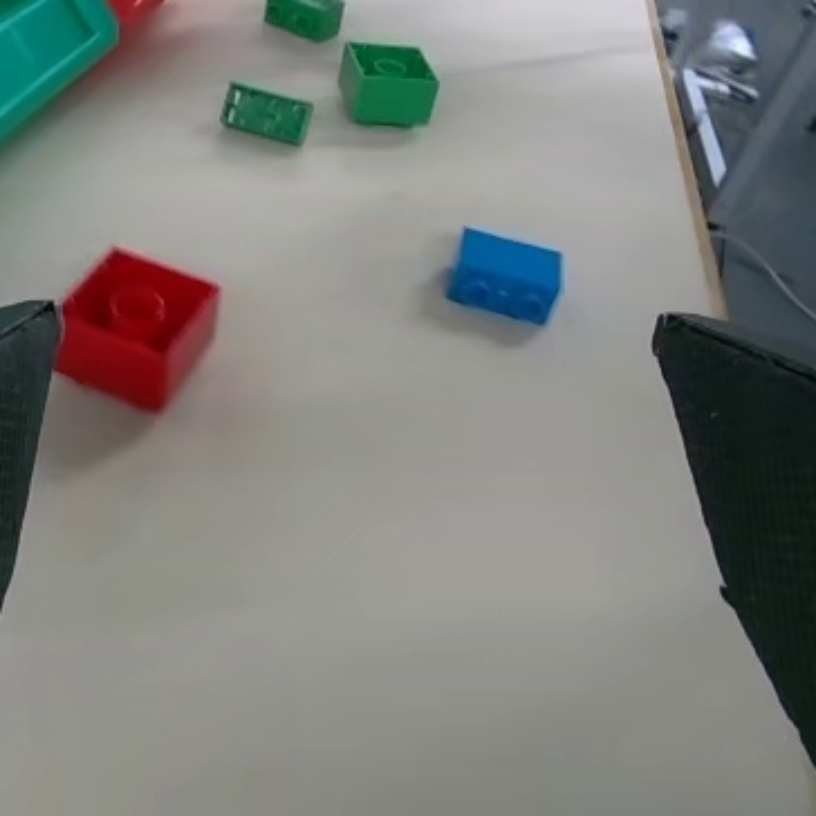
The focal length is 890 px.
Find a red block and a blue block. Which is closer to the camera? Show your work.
Red block: pixel (142, 321), depth ≈ 20.9 cm
Blue block: pixel (505, 276), depth ≈ 25.7 cm
Depths: 20.9 < 25.7
Closer: red block
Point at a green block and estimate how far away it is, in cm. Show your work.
Position in the image: (384, 81)
Opposite edges: (339, 82), (437, 89)
Size in the image = sqrt((437 - 339)^2 + (89 - 82)^2) = 98 px
True size ≈ 3.9 cm
Distance from the camera = focal length * true size / size in the image = 890 * 3.9 / 98 = 35.4 cm
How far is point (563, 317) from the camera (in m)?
0.267
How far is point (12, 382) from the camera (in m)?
0.085
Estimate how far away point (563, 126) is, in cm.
36.5
